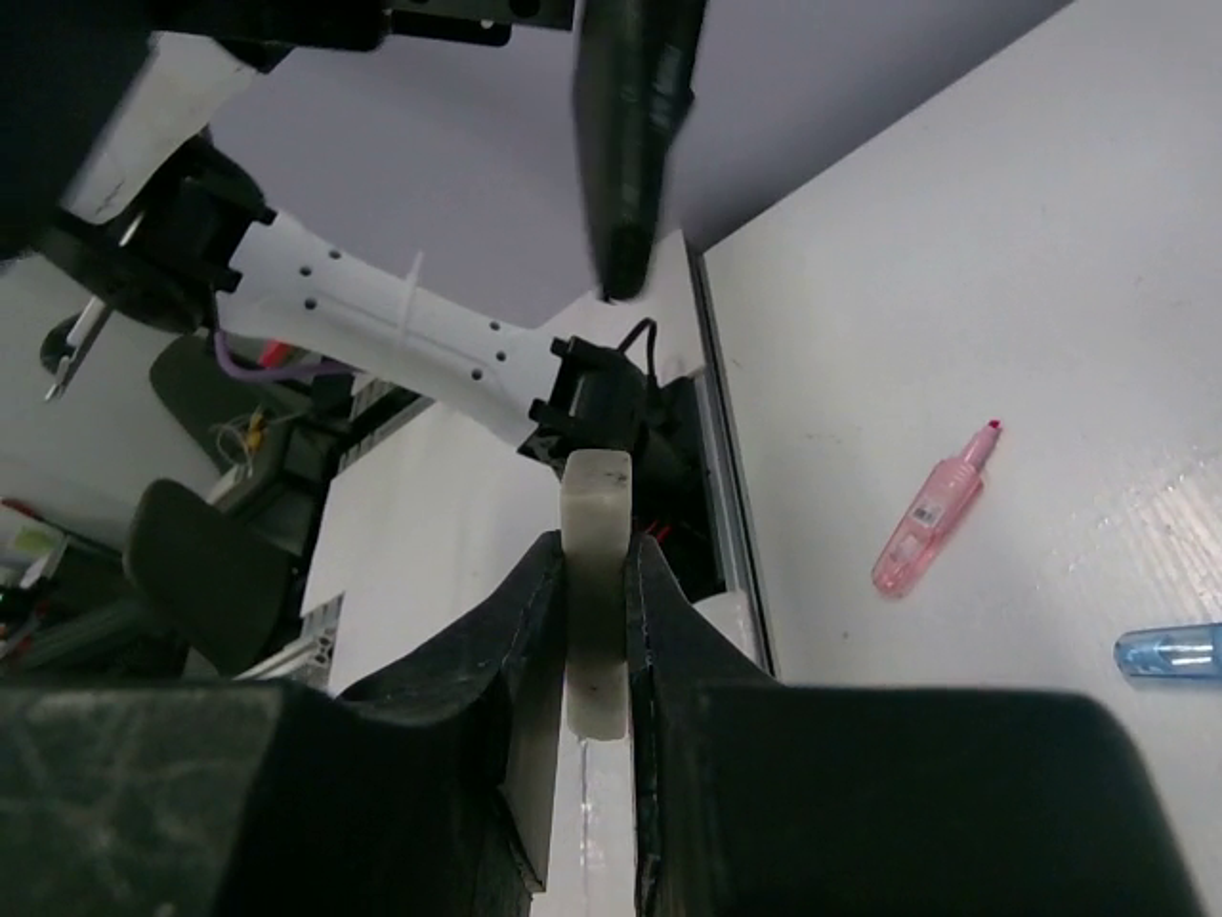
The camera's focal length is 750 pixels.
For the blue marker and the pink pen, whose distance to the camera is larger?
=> the pink pen
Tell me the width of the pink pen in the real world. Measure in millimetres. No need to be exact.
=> 26 mm
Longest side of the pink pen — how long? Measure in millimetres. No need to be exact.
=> 117 mm
